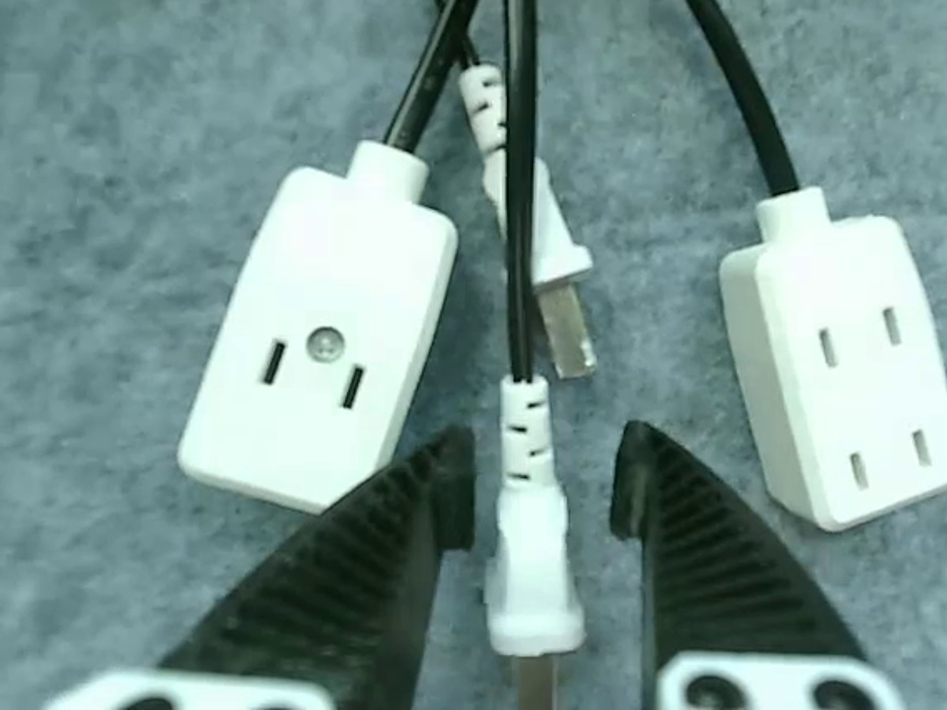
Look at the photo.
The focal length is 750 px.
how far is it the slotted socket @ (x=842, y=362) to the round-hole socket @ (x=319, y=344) 8.8 cm.
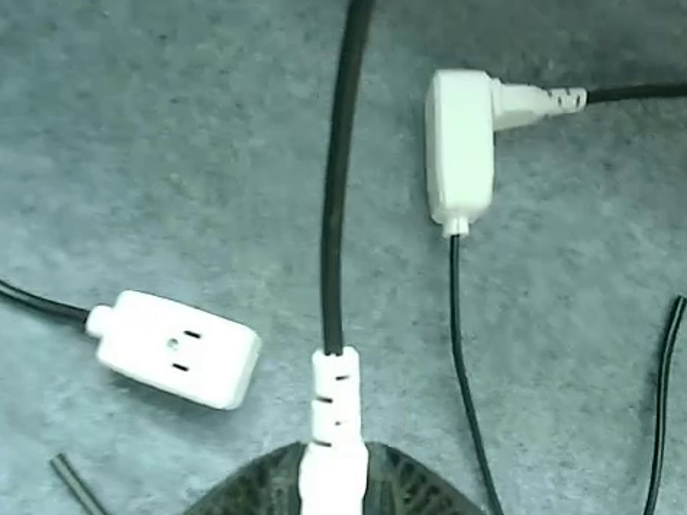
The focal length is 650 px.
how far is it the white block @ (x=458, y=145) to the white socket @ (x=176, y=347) 12.3 cm.
